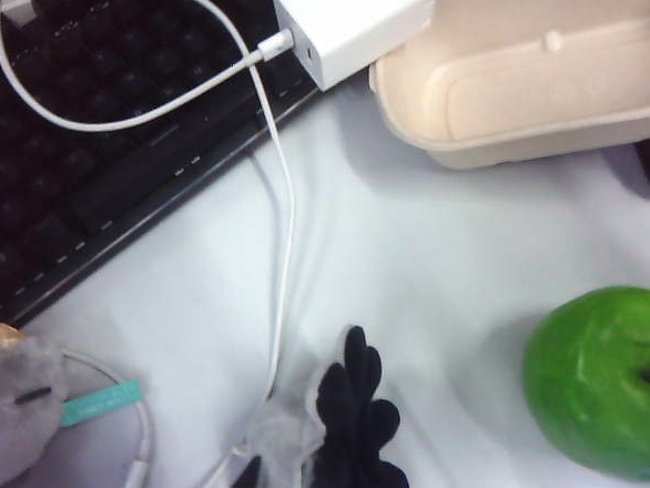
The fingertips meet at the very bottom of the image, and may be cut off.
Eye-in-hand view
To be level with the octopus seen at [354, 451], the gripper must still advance 7.0 cm.
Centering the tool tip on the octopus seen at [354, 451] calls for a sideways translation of 1.6 cm right.
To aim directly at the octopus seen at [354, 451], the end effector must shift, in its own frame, down.
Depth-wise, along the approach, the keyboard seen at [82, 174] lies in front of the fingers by 16.8 cm.
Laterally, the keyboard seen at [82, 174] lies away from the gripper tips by 11.4 cm left.
